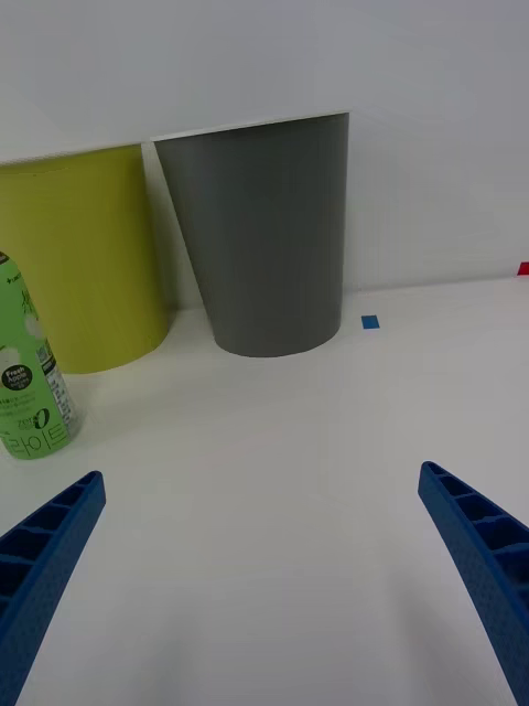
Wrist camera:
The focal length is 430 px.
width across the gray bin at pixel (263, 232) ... 0.162 metres
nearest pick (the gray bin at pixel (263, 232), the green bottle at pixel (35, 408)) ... The green bottle
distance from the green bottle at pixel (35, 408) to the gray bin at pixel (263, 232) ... 0.249 metres
